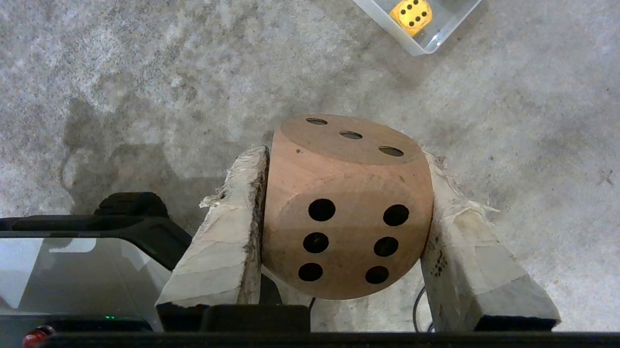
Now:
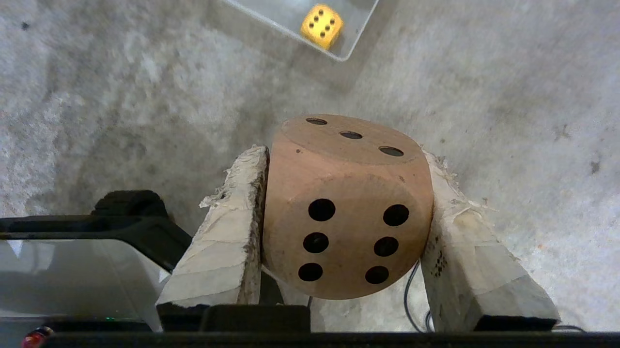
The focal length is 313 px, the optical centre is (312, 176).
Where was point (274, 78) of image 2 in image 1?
[345, 56]
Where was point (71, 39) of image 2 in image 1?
out of view
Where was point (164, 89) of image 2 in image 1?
[233, 38]
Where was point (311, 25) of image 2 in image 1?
[403, 11]
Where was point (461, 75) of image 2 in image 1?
[526, 99]
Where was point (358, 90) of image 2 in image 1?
[424, 88]
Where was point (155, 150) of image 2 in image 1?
[206, 97]
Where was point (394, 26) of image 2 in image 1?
[475, 35]
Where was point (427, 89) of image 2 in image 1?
[490, 104]
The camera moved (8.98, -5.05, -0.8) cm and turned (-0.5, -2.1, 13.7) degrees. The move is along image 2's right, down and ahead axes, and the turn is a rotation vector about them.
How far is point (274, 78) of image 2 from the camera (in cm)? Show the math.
Same point in image 1: (345, 56)
Lens distortion: small
Without the rotation = (345, 56) rotated by (0.5, 2.1, -13.7) degrees = (327, 47)
Shift in x = 327 − 274 = 53 px
Pixels from centre = 327 − 312 = 15 px
Depth = (focal length × move right − pixels from centre × move ahead) / shift = (313 × 8.98 − 15 × (-0.8)) / 53 = (2810.74 − (-12)) / 53 = 2822.74 / 53 = 53.3 cm
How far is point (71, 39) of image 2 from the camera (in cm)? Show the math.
Same point in image 1: out of view, so can't triangulate
Estimated depth ≈ 53.3 cm
